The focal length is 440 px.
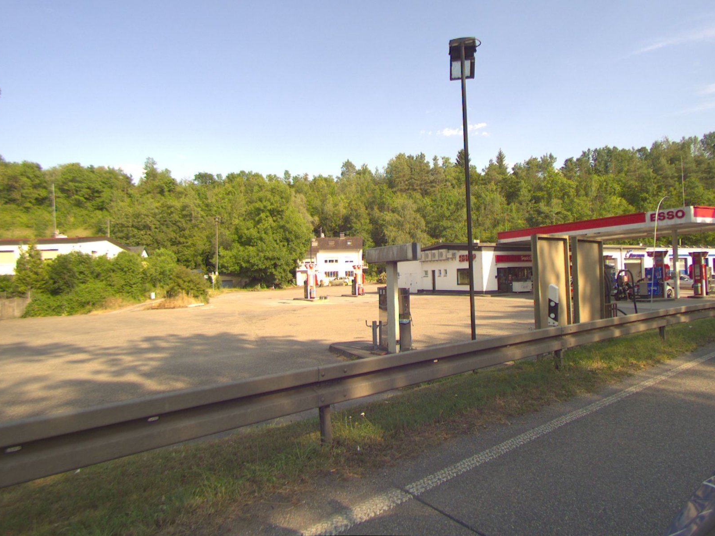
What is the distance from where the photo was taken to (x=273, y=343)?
42.9 ft

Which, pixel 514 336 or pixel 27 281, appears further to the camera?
pixel 27 281

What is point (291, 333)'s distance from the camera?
1544 centimetres

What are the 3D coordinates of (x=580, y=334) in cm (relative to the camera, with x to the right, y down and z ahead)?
(317, 91, 629)

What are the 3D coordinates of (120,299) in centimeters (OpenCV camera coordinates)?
(-2195, 279, 4140)

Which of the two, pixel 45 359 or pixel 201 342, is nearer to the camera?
pixel 45 359

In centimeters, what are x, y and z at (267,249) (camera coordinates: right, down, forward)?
(-1350, -272, 6710)

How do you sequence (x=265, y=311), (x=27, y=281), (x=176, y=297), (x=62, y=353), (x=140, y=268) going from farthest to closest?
(x=140, y=268) → (x=27, y=281) → (x=176, y=297) → (x=265, y=311) → (x=62, y=353)

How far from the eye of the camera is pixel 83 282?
42.2m

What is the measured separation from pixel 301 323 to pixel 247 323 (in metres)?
2.33

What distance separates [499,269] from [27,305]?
42.6 meters

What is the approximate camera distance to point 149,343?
13.5 metres

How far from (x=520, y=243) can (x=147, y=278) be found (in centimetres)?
3831

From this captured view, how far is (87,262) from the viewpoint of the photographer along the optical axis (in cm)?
4258

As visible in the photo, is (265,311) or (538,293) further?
(265,311)

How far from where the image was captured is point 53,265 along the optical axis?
3902cm

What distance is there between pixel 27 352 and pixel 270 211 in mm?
59757

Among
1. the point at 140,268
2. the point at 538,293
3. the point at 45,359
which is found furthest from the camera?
the point at 140,268

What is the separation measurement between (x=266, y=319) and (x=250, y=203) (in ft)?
184

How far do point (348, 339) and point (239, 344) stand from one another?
10.5ft

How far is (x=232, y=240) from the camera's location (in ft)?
237

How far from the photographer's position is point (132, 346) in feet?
43.1

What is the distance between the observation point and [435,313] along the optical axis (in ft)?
71.0
